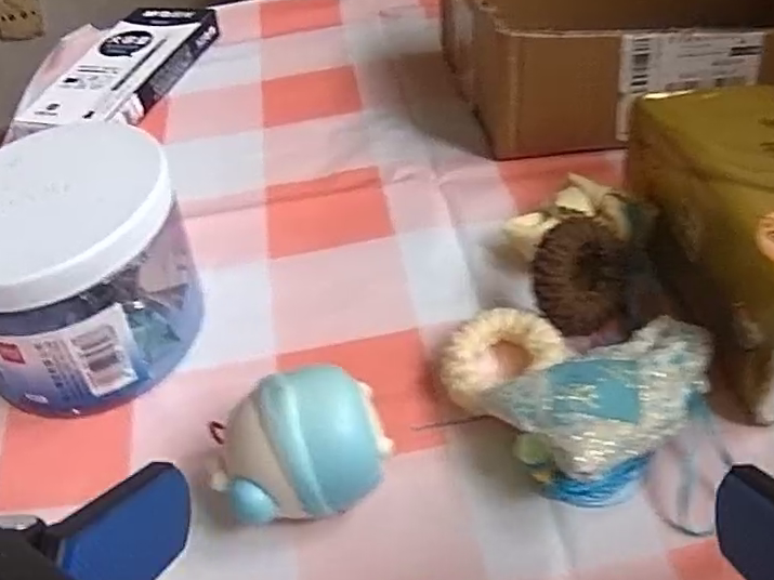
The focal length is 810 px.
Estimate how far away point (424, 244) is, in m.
0.34
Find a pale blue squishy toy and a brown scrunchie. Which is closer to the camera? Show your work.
Pale blue squishy toy: at (303, 444), depth ≈ 22.1 cm
Brown scrunchie: at (580, 259), depth ≈ 30.2 cm
Depths: 22.1 < 30.2
Answer: pale blue squishy toy
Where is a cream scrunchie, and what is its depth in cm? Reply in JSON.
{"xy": [472, 371], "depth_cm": 27.3}
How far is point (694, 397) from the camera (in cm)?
27.4
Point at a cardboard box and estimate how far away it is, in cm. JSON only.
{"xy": [550, 49], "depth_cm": 34.7}
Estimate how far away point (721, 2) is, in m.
0.48
